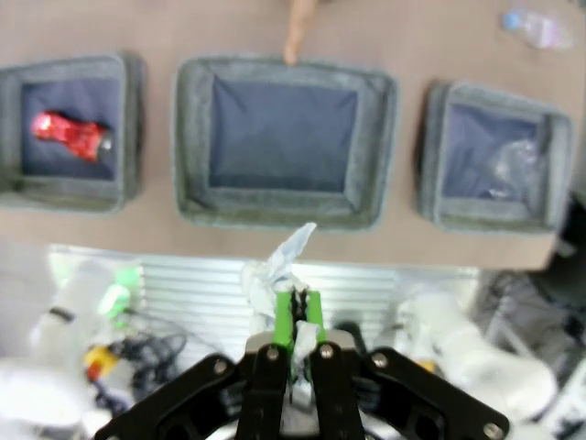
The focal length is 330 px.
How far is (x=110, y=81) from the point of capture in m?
0.41

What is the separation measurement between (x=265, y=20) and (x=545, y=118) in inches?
19.93

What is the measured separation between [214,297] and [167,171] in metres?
0.34

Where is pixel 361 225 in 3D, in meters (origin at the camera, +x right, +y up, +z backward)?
(0.100, 0.008, -0.467)

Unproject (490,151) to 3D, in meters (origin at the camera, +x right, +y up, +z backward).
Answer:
(0.345, 0.138, -0.497)

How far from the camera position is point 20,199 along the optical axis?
41.8 cm

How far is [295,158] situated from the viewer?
487 millimetres

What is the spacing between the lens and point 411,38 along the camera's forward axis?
428 mm

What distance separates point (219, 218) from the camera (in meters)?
0.45

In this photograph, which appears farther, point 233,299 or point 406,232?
point 233,299

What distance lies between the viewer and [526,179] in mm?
513

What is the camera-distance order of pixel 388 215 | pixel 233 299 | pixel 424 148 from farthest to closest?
pixel 233 299
pixel 388 215
pixel 424 148

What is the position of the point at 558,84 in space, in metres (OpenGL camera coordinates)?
(0.525, 0.287, -0.457)

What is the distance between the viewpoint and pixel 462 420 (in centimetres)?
7.1

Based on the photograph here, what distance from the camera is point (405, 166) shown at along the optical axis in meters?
0.51

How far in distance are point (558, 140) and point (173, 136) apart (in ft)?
2.02

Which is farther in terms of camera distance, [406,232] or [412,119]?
[406,232]

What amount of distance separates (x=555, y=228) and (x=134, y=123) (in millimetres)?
715

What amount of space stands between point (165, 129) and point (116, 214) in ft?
0.54

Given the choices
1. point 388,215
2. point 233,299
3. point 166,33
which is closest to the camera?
point 166,33

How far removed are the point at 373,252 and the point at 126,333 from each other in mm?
580

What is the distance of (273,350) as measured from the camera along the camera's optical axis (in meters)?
0.11
